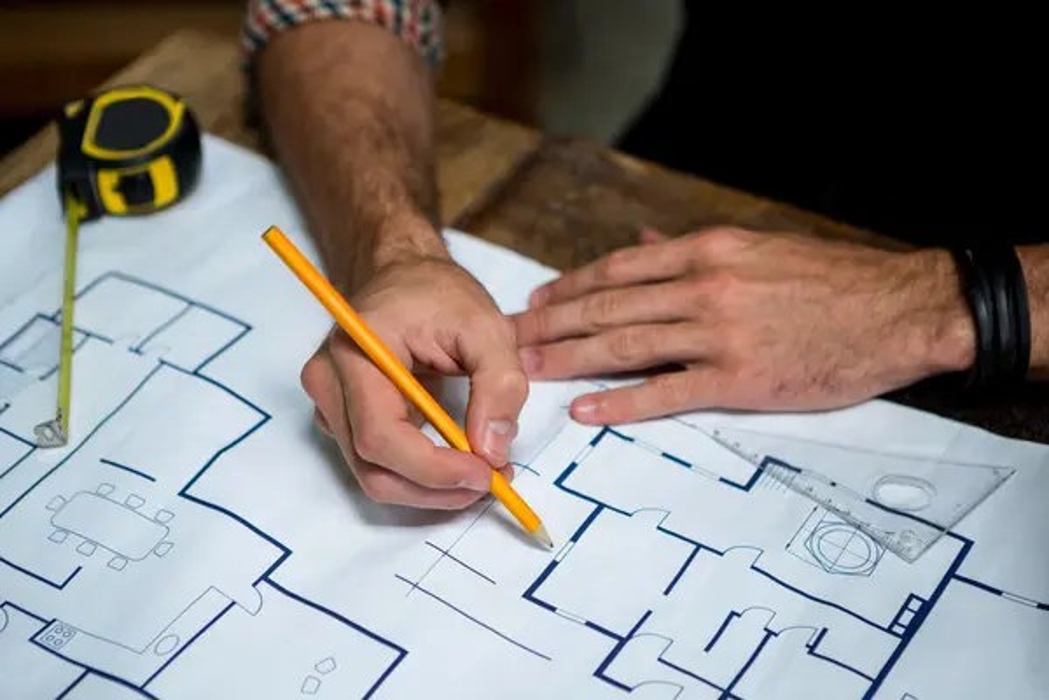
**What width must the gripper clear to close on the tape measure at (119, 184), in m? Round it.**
Approximately 0.06m.

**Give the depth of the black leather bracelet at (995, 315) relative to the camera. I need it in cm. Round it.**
Looks like 76cm.

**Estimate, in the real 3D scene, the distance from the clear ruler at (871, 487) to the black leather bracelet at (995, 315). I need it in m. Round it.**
roughly 0.10m

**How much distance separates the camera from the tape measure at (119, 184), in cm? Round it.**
It's about 84cm away.

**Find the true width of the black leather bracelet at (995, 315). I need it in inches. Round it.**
1in

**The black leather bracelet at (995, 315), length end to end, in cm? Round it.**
Around 6cm long.

